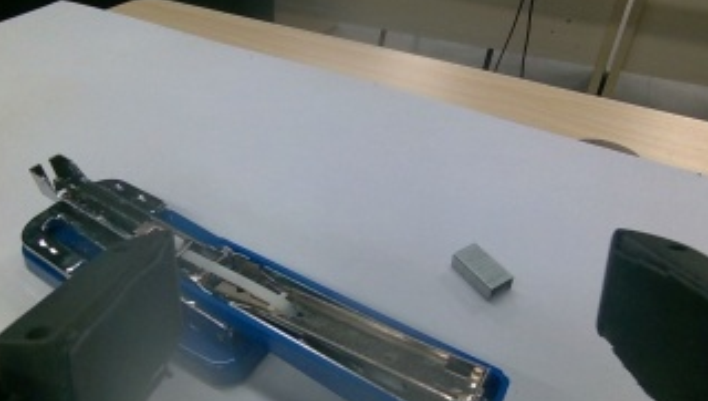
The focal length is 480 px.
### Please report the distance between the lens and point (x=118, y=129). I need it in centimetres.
31 centimetres

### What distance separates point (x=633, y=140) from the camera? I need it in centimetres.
32 centimetres

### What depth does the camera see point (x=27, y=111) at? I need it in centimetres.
33 centimetres

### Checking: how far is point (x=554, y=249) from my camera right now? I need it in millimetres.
215 millimetres

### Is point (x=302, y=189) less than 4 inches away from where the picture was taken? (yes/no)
No

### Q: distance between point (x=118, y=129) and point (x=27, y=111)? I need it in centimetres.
8 centimetres

